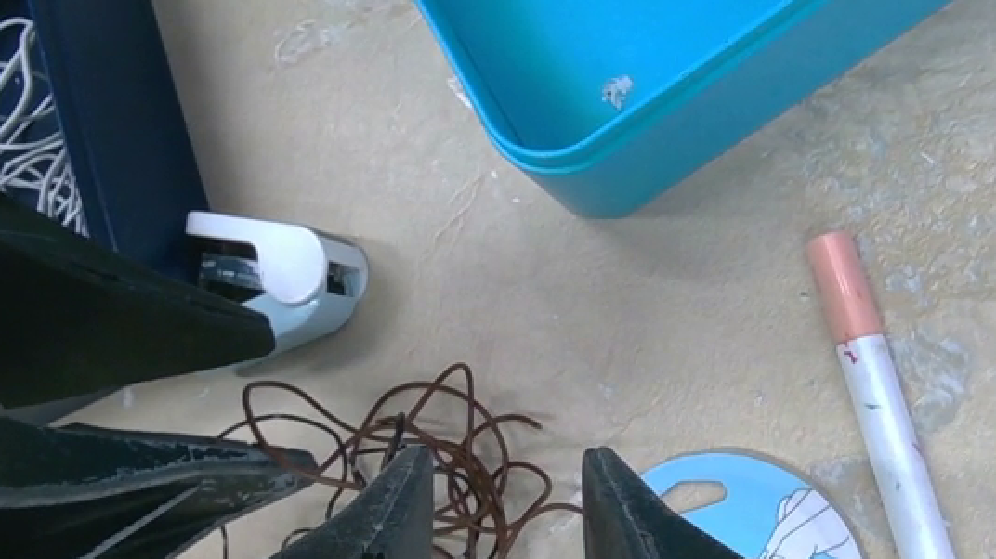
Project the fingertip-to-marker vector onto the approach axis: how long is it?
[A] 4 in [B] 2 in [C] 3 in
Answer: C
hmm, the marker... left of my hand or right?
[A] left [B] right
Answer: B
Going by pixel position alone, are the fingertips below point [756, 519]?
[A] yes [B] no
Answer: B
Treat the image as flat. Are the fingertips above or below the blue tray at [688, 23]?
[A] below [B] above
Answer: A
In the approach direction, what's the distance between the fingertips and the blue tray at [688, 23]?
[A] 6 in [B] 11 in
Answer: A
